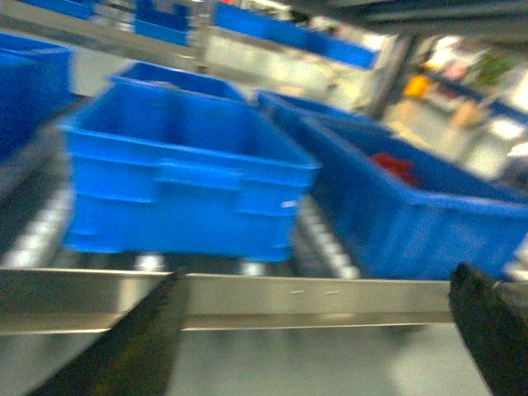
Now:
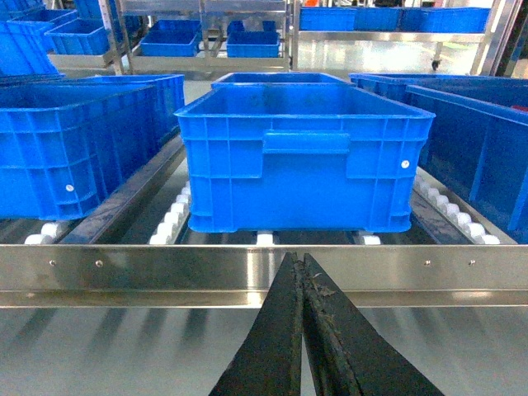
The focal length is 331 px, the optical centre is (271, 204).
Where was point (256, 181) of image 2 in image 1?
[147, 205]
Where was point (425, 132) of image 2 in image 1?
[306, 179]
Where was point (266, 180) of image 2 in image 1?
[157, 205]
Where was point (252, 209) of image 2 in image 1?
[139, 231]
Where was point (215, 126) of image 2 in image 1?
[108, 147]
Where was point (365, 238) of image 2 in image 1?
[247, 265]
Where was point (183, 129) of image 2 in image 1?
[71, 143]
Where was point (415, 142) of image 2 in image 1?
[297, 187]
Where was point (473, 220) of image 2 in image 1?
[339, 251]
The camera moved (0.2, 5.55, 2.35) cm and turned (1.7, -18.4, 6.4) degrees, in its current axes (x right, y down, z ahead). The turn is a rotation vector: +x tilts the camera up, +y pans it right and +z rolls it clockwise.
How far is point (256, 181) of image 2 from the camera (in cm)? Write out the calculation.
Same point in image 1: (147, 205)
Lens distortion: small
Corrected for the turn = (147, 205) rotated by (-1.7, 18.4, -6.4) degrees = (260, 222)
Disparity in y = 222 - 181 = 41 px
Pixels from centre = 222 - 204 = 18 px
Depth = (focal length × move down - pixels from centre × move ahead) / disparity = (331 × 5.55 - 18 × 2.35) / 41 = (1837.05 - 42.3) / 41 = 1794.75 / 41 = 43.8 cm
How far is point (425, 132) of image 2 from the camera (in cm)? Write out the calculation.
Same point in image 1: (306, 179)
Lens distortion: small
Corrected for the turn = (306, 179) rotated by (-1.7, 18.4, -6.4) degrees = (418, 177)
Disparity in y = 177 - 132 = 45 px
Pixels from centre = 177 - 204 = -27 px
Depth = (focal length × move down - pixels from centre × move ahead) / disparity = (331 × 5.55 - (-27) × 2.35) / 45 = (1837.05 - (-63.45)) / 45 = 1900.5 / 45 = 42.2 cm
